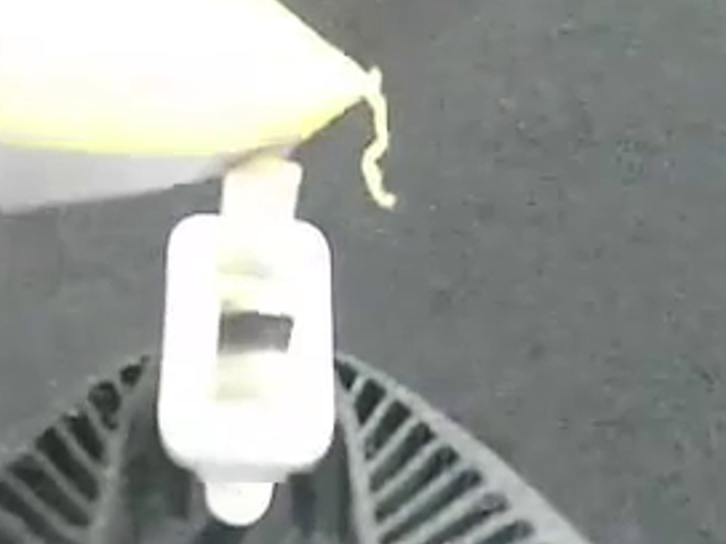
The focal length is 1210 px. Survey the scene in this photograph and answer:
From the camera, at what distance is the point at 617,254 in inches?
11.01

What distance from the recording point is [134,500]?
0.105m

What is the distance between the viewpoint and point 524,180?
281 mm

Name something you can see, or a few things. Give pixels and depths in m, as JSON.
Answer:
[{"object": "small white two-prong plug", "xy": [252, 332], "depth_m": 0.114}]

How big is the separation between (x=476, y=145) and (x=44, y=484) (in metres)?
0.192

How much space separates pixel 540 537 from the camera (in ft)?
0.325

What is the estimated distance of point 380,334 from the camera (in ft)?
0.834

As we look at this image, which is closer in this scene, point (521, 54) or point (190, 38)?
point (190, 38)

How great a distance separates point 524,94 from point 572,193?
0.090 ft

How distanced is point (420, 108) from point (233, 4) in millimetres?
190

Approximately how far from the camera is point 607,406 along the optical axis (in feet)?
0.861

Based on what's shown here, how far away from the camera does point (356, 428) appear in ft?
0.377

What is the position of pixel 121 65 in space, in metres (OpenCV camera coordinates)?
(-0.016, -0.014, 0.081)

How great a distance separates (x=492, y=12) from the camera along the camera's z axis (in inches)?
11.73

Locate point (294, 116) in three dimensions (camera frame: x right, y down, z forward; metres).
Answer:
(-0.006, -0.013, 0.098)

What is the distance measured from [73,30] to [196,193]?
0.587 ft

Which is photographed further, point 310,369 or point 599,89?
point 599,89

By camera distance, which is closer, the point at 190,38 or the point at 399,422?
the point at 190,38
